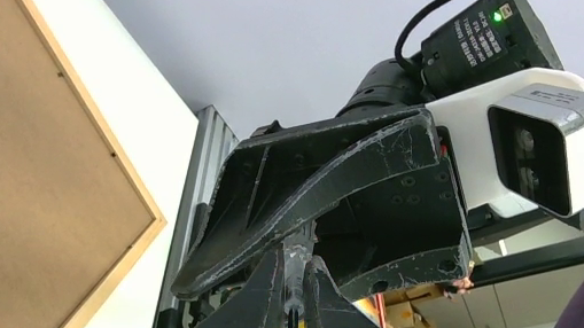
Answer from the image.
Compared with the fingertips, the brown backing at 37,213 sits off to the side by 22.5 centimetres to the left.
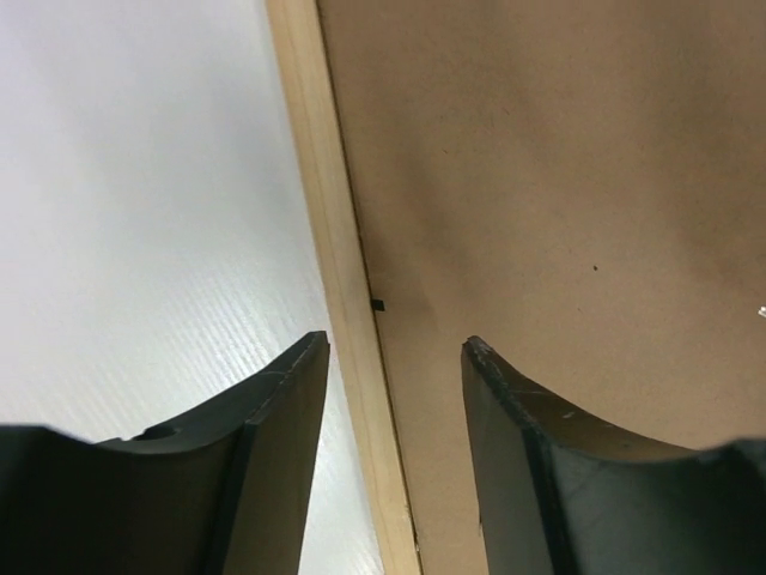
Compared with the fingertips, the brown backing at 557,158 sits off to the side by 5.6 centimetres to the right.
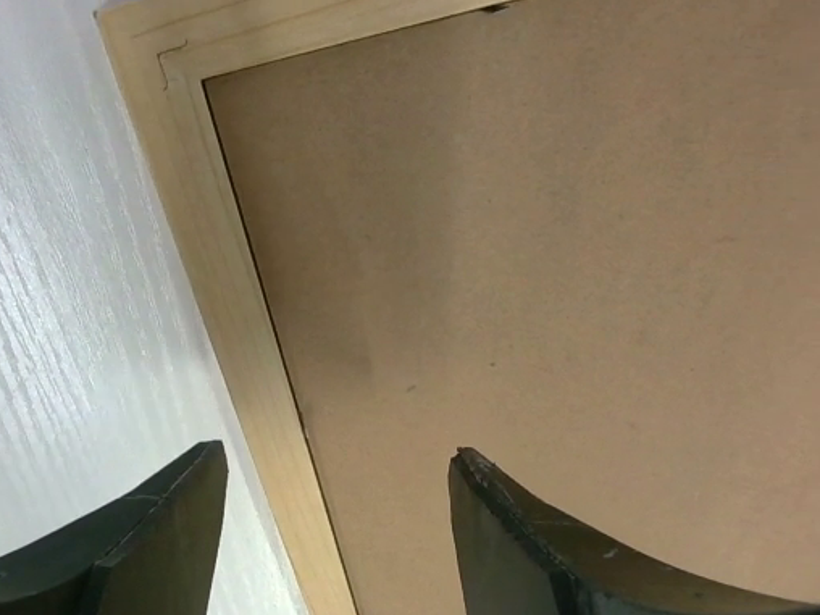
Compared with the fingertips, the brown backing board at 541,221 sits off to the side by 5.3 centimetres to the right.
